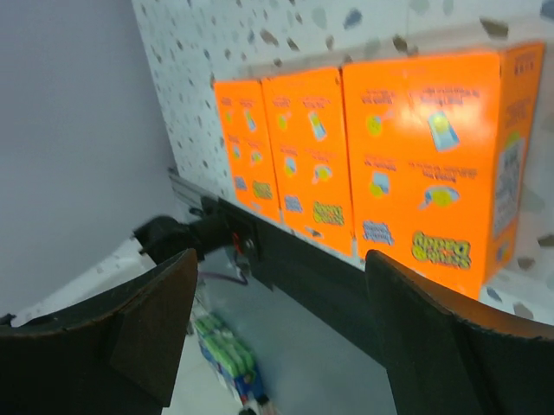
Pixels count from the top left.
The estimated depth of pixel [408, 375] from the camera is 9.6 centimetres.
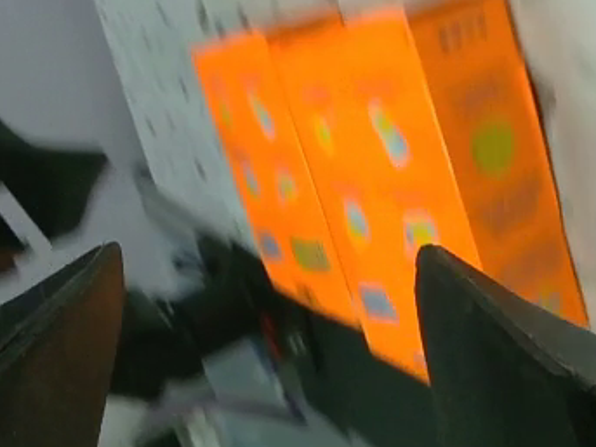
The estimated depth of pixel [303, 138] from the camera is 30.9 centimetres.
